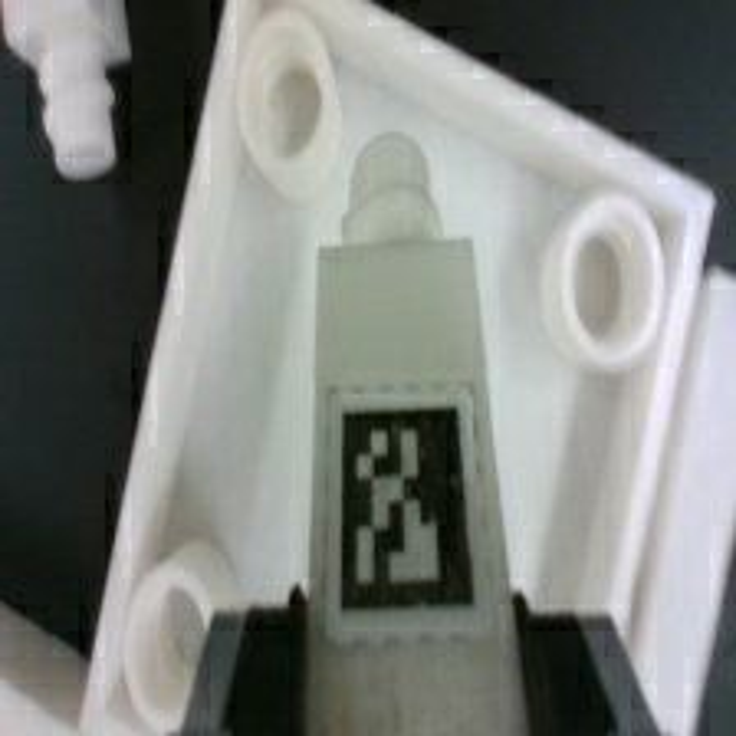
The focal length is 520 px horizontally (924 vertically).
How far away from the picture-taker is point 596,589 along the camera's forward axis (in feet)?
0.607

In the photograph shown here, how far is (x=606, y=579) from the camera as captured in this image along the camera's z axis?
18.0 centimetres

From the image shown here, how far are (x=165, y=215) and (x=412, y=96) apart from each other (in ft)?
0.333

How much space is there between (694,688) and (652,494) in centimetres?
3.8

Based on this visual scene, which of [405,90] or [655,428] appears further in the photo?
[405,90]

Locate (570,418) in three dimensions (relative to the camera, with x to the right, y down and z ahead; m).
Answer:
(0.075, 0.012, 0.198)

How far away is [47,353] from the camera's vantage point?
209mm

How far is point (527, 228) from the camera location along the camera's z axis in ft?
0.656

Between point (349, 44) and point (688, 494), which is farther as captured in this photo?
point (349, 44)

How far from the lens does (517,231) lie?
0.656 ft

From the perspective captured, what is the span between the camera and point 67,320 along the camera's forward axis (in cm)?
20.9

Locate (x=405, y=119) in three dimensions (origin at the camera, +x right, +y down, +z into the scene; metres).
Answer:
(0.013, -0.053, 0.203)

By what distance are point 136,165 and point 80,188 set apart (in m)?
0.023

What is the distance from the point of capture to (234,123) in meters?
0.192

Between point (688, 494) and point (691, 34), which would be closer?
point (688, 494)

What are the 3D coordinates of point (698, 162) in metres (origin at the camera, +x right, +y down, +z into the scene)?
(0.123, -0.043, 0.197)

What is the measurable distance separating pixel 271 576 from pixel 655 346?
0.146 m

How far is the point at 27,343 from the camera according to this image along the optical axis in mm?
209

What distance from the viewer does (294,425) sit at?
0.203 metres

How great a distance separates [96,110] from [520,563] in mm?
185

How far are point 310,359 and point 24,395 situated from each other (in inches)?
4.56
